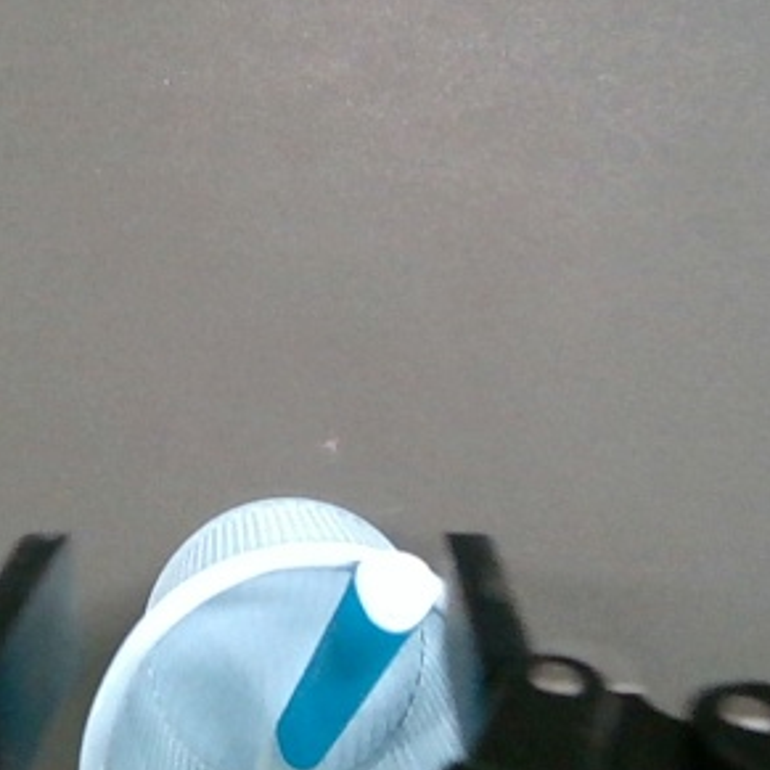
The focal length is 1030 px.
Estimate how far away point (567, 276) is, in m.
0.307
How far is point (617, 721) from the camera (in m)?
0.109
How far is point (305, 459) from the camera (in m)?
0.296
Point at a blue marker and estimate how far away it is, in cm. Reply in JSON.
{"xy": [390, 596], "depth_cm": 17.9}
